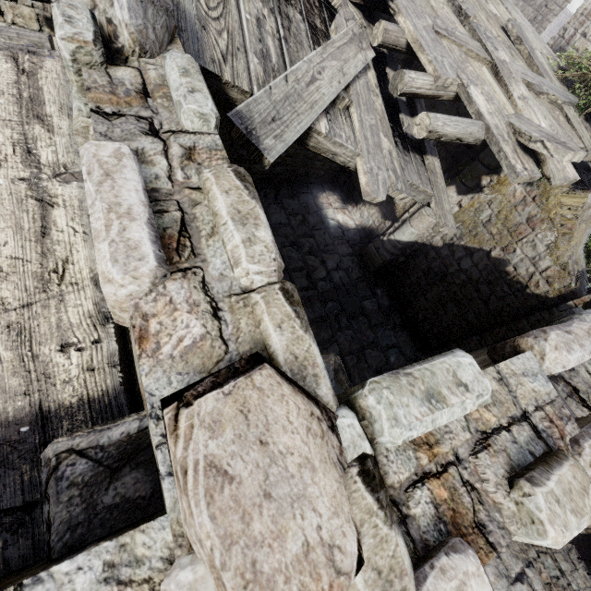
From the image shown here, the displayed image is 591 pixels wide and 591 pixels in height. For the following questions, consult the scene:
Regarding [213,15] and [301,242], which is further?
[301,242]

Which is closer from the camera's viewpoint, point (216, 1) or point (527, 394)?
point (527, 394)

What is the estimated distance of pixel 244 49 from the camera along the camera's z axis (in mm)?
3115

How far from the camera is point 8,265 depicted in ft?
4.78

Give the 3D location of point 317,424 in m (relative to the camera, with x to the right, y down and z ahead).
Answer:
(0.07, 0.42, 0.97)

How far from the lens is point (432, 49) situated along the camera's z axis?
4977mm

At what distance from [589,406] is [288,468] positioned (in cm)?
293

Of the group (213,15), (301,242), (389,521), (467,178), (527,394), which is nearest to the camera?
(389,521)

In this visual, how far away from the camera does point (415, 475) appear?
1135mm

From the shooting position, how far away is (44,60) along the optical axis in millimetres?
1976

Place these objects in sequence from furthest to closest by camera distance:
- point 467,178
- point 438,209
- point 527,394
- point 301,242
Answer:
1. point 301,242
2. point 467,178
3. point 438,209
4. point 527,394

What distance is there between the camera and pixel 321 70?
3770 mm

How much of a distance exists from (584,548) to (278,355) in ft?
54.7

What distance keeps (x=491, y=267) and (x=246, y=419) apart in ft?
32.8

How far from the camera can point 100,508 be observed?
3.30ft

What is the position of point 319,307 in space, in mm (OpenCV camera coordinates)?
(812, 430, 10188)

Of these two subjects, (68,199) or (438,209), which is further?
(438,209)

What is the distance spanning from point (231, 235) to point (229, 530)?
1.01m

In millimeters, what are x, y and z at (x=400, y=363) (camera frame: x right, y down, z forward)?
(3674, 2379, 10359)

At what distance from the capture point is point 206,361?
1.05m

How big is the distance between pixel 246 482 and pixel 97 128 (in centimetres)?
162

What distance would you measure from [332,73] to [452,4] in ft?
15.4

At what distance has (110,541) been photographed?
2.49 feet
